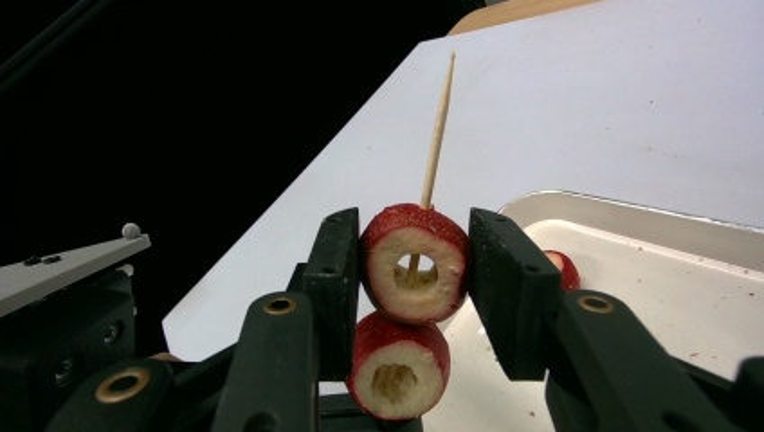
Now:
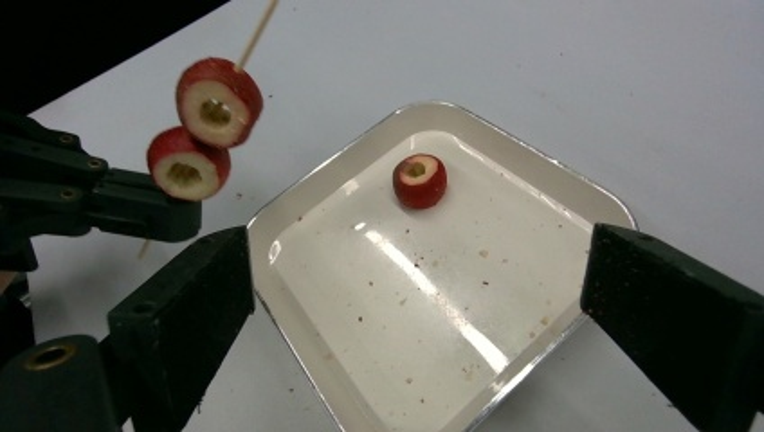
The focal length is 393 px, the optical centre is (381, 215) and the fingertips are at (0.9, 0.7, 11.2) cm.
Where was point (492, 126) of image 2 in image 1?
[608, 201]
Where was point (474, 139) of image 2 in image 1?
[591, 218]
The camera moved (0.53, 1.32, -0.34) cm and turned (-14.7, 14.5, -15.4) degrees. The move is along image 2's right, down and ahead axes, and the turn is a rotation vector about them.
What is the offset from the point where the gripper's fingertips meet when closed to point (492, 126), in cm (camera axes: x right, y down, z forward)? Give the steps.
Same point in image 1: (608, 201)
Lens distortion: small
Corrected for the turn = (608, 201) rotated by (14.7, -14.5, 15.4) degrees = (503, 149)
Disparity in y = 149 - 126 = 23 px
Pixels from centre = 149 - 215 = -66 px
Depth = (focal length * move down - pixels from centre * move ahead) / disparity = (393 * 1.32 - (-66) * (-0.34)) / 23 = (518.76 - 22.44) / 23 = 496.32 / 23 = 21.6 cm
Right of the camera = (x - centre x) * depth / focal length = (492 - 381) * 21.6 / 393 = 6.1 cm
Down from the camera = (y - centre y) * depth / focal length = (126 - 215) * 21.6 / 393 = -4.9 cm
Offset = (right, down, depth) - fingertips = (6.1, -4.9, 21.6) - (0.9, 0.7, 11.2) = (5.2, -5.6, 10.4) cm
Between the fingers? no
